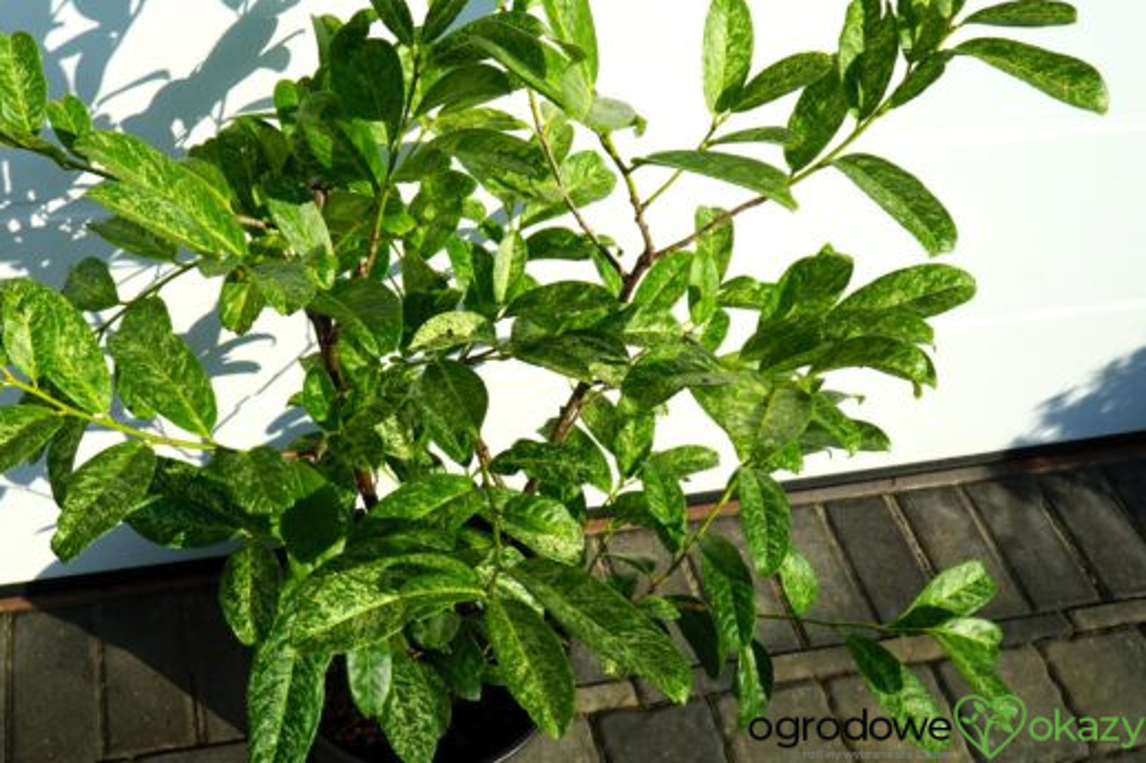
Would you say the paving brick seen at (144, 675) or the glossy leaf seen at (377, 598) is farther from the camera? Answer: The paving brick.
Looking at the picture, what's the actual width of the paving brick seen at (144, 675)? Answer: 0.3 ft.
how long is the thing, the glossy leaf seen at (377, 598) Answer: 0.4 ft.
